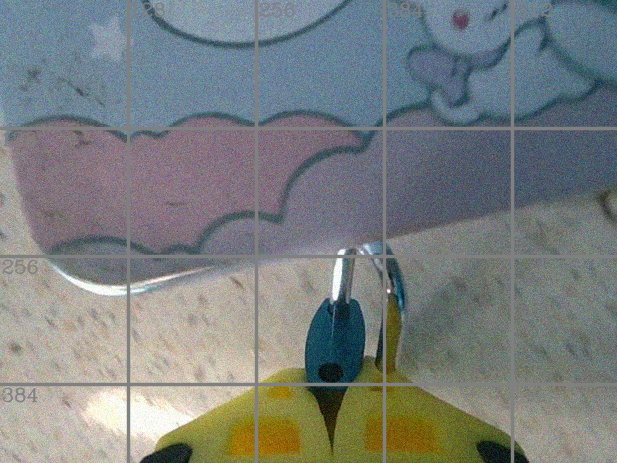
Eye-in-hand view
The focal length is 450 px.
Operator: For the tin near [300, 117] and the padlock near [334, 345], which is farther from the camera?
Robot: The padlock.
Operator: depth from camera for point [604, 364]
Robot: 0.118 metres.
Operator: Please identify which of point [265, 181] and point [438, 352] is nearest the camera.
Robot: Point [265, 181].
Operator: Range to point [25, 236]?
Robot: 0.146 metres.
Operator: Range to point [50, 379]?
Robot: 0.147 metres.
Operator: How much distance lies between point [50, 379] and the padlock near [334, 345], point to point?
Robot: 0.108 metres.
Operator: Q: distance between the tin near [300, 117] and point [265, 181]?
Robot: 0.009 metres.
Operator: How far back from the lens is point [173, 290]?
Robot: 0.139 metres.
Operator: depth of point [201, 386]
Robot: 0.138 metres.
